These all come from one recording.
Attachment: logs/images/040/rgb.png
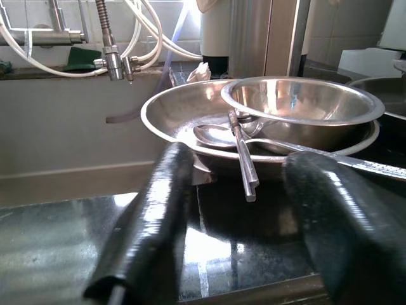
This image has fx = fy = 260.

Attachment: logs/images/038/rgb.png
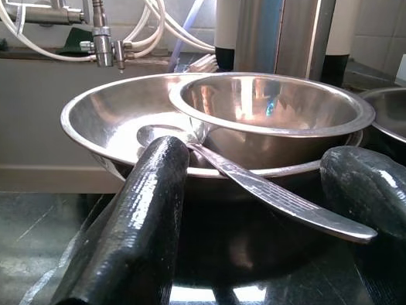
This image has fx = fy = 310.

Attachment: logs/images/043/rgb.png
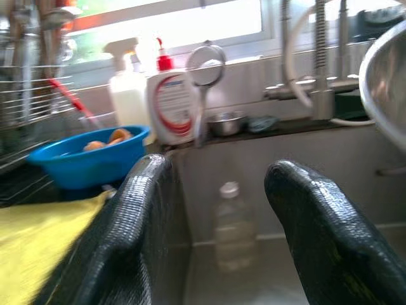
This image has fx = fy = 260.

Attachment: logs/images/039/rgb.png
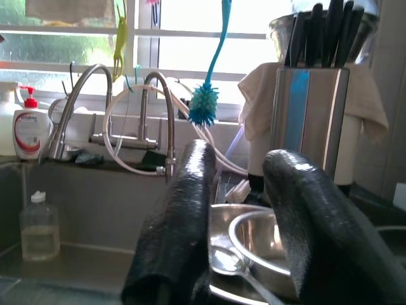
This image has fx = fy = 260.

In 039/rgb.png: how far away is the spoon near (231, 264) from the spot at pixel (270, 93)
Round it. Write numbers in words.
fourteen inches
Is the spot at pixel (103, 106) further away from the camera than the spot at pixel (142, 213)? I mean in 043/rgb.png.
yes
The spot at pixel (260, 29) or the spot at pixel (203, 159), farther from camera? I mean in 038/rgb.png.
the spot at pixel (260, 29)
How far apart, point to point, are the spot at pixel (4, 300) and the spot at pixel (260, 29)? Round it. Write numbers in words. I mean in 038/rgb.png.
thirteen inches
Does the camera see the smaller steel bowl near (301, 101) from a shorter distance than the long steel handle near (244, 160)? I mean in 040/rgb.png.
no
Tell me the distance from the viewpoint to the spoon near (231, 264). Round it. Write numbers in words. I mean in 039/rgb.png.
nine inches
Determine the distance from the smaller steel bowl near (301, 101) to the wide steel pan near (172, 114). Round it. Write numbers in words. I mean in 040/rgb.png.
five inches
